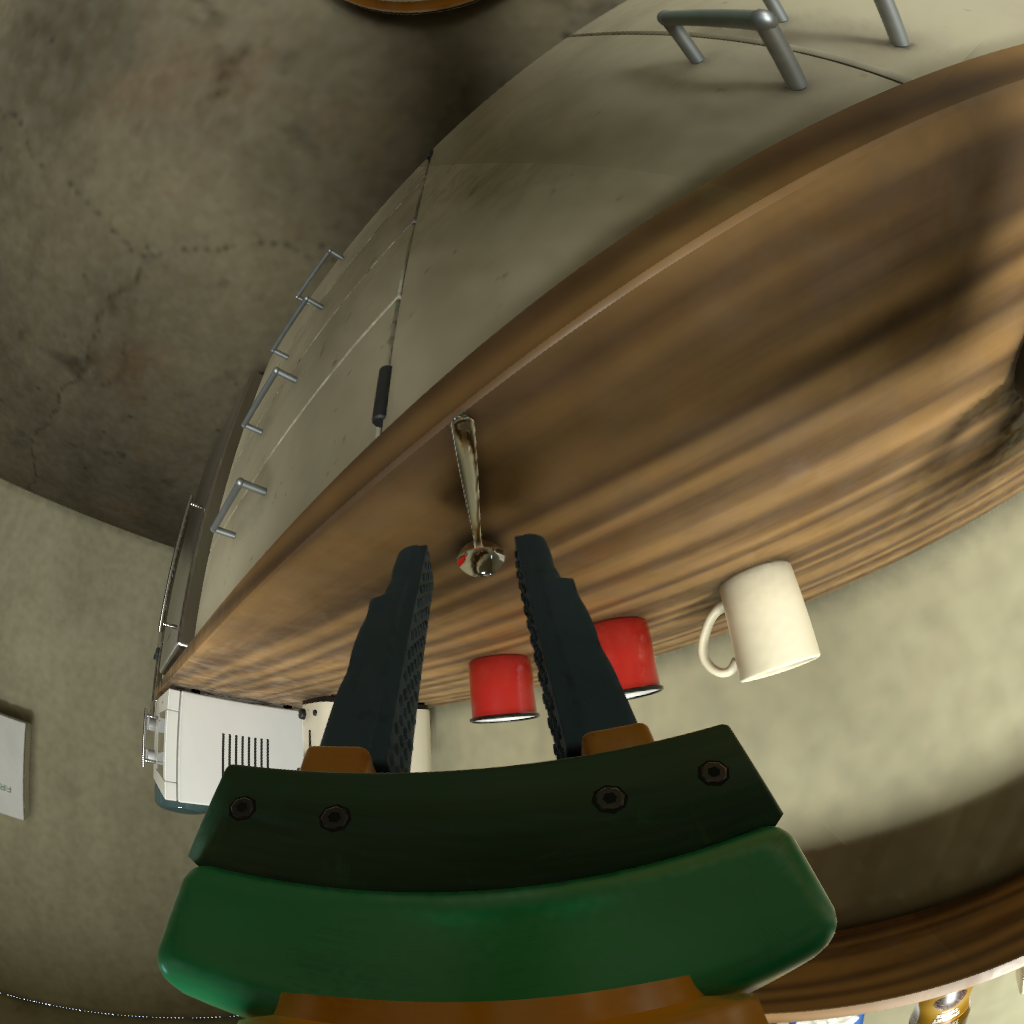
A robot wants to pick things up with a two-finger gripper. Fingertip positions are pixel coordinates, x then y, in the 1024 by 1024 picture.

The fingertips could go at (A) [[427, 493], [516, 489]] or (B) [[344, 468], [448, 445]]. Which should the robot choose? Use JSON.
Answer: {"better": "A", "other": "misses"}

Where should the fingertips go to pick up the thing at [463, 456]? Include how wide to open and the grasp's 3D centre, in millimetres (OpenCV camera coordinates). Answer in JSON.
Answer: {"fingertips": [[421, 506], [524, 505]], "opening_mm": 52, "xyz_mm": [-19, -3, 221]}

